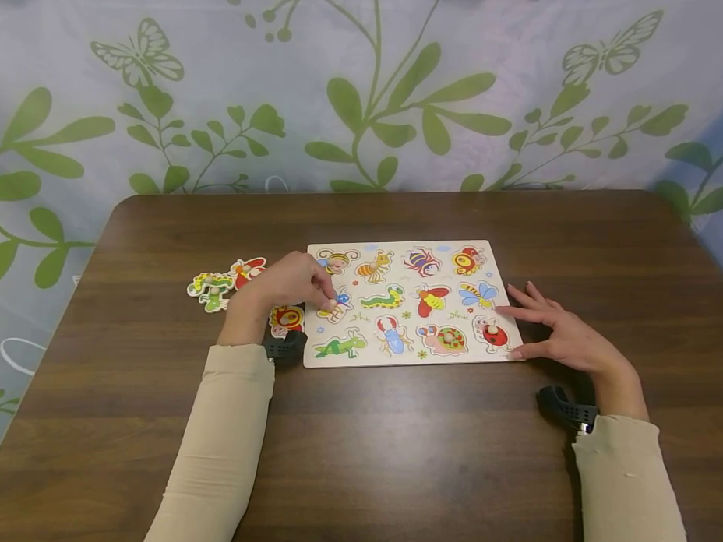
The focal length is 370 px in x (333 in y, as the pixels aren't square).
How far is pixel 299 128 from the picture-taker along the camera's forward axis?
22.30 inches

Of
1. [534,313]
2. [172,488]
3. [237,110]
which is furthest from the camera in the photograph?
[237,110]

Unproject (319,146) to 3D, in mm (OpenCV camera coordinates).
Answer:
(-70, -225, 594)

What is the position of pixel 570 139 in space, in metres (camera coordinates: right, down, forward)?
(0.348, -0.242, 0.621)

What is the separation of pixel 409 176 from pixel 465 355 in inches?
14.18

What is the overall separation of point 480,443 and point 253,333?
0.305 m

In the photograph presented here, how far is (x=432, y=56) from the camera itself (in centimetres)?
47.9

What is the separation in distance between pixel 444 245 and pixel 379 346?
0.724ft

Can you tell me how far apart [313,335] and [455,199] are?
15.39 inches

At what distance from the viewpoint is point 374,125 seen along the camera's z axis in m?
0.555

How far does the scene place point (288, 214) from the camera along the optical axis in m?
0.635

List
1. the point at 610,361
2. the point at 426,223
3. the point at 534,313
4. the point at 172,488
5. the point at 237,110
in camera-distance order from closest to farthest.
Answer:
the point at 172,488
the point at 610,361
the point at 534,313
the point at 237,110
the point at 426,223

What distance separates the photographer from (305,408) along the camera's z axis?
45.4 centimetres

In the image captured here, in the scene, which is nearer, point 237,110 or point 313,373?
point 313,373

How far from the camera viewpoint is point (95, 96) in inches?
19.80

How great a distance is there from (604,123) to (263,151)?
1.799 feet

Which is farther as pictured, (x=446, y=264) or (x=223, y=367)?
(x=446, y=264)

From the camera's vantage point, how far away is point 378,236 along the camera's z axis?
1.998 ft

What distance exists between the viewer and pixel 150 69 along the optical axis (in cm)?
48.7

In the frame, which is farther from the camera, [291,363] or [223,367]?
[291,363]

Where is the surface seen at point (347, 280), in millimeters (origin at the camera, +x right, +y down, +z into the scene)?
(-23, 16, 558)

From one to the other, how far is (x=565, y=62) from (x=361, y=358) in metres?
0.502

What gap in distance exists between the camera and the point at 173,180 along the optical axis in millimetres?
682
